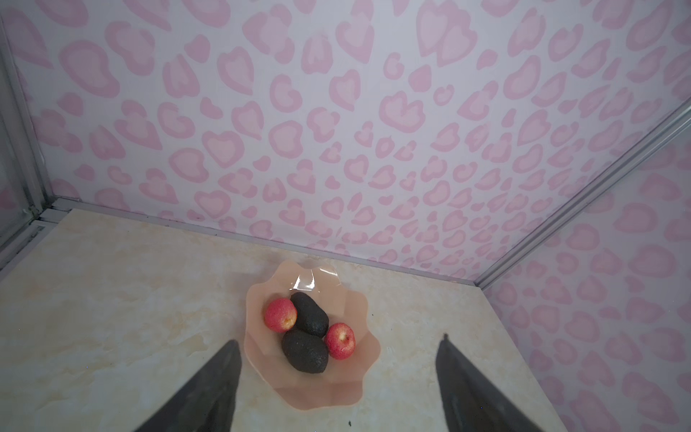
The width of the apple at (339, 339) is 5.0 cm.
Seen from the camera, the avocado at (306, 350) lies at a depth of 39.6 cm.
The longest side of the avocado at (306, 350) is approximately 8.1 cm.
